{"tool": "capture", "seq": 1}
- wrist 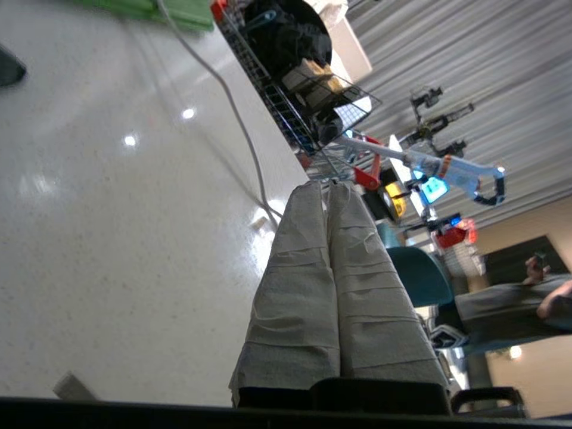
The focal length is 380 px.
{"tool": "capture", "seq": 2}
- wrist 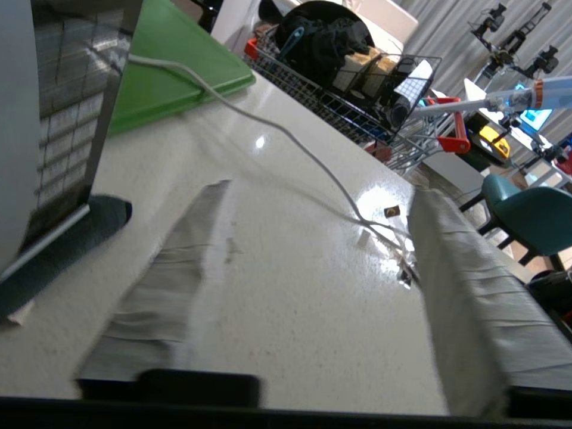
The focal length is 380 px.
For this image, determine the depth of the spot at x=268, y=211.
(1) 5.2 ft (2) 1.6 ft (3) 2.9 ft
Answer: (2)
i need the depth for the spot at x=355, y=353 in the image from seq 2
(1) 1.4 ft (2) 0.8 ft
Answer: (1)
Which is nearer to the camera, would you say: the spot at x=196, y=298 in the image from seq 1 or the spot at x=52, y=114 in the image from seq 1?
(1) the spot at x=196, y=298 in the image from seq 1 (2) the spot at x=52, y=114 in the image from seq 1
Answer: (2)
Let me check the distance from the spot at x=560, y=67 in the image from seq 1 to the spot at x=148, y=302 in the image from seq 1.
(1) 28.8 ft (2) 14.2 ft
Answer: (2)
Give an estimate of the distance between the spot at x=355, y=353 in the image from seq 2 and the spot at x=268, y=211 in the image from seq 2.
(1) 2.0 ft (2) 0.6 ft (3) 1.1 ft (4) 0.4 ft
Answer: (2)
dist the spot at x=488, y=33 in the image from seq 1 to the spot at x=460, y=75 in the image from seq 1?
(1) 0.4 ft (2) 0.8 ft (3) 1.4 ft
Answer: (3)
